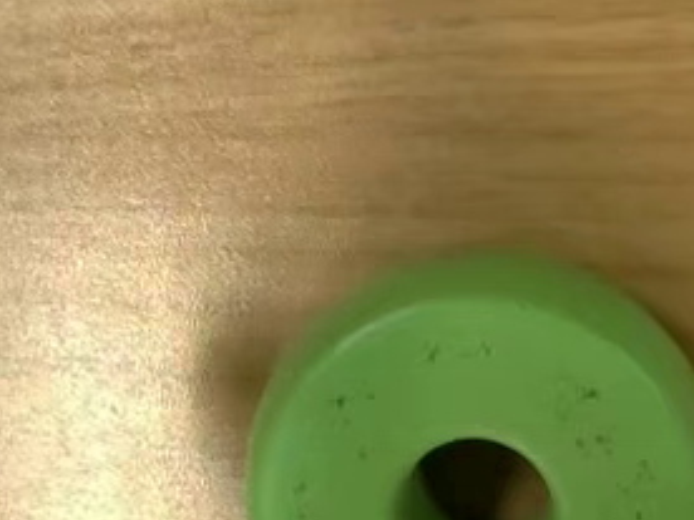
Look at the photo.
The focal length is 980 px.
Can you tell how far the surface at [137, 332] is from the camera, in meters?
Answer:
approximately 0.129 meters
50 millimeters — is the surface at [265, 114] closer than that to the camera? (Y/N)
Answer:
N
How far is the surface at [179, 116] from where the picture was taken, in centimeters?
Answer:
approximately 12.4 centimeters
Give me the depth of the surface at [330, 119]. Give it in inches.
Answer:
approximately 4.7 inches
